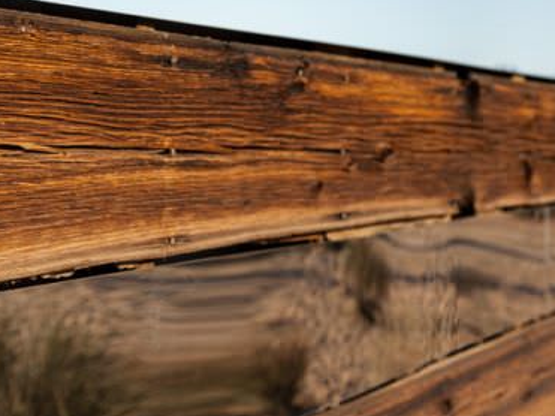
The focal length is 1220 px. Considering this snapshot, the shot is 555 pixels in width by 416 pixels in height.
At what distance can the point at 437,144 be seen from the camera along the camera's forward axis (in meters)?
1.91

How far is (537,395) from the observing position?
249cm

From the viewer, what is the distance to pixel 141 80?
1.20 meters

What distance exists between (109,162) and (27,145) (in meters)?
0.12

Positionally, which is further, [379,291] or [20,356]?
[379,291]

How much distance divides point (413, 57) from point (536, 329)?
0.85m

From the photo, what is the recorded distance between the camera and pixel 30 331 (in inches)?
41.5

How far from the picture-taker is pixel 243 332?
1.41 meters

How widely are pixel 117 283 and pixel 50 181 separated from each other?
0.15 meters

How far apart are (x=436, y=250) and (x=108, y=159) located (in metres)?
0.91

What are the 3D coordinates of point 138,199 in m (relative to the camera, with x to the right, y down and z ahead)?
(-0.14, -0.01, 1.21)

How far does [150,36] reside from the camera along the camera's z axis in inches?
47.6

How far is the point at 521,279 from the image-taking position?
240 centimetres

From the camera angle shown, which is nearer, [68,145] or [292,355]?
[68,145]

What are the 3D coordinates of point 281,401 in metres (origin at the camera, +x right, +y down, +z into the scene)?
(0.00, 0.24, 1.53)

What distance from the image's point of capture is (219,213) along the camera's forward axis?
1.34 m

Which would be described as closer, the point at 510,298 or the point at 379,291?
the point at 379,291

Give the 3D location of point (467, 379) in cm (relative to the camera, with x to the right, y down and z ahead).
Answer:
(32, 29, 212)

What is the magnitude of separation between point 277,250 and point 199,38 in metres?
0.32

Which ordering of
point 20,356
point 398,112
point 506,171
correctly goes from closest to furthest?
point 20,356 < point 398,112 < point 506,171

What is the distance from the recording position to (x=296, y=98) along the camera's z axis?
1.49 metres

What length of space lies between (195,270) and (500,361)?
1.10 meters

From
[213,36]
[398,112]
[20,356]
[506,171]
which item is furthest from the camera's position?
[506,171]
